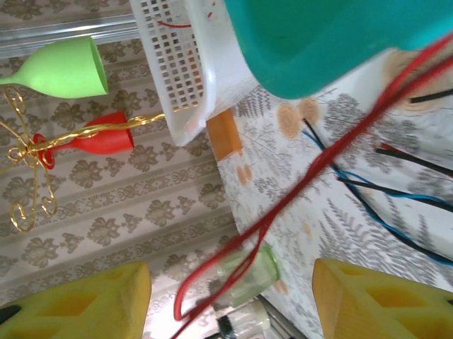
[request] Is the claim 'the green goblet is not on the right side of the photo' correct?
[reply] Yes.
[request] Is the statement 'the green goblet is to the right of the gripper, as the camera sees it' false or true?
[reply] False.
